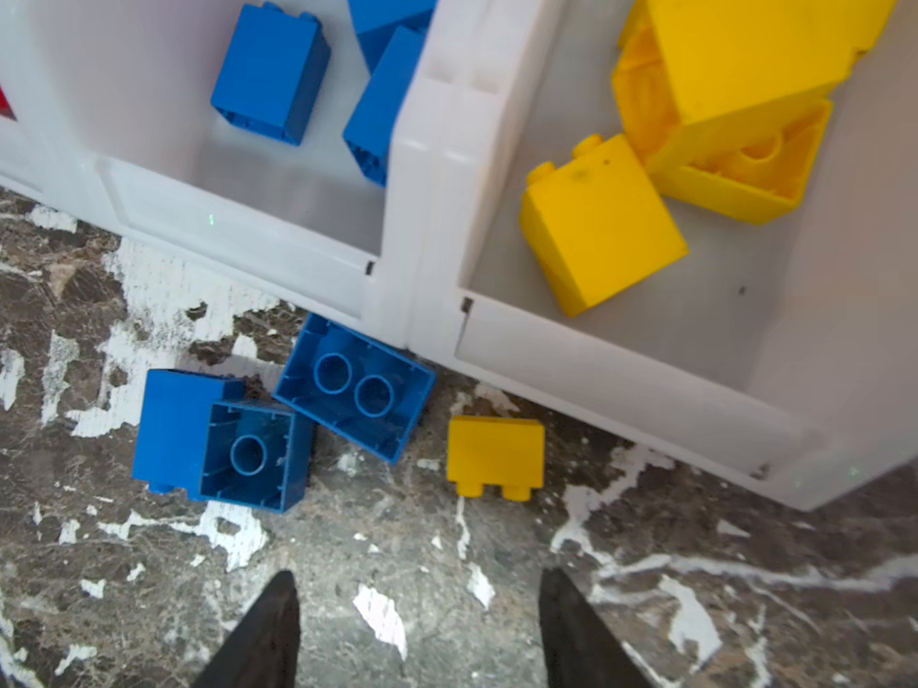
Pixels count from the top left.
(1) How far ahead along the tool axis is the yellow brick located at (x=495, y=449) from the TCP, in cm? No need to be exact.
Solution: Roughly 6 centimeters.
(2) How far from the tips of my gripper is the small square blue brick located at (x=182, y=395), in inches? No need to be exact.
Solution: 5 inches.
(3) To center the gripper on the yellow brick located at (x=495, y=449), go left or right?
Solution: Hmm, right.
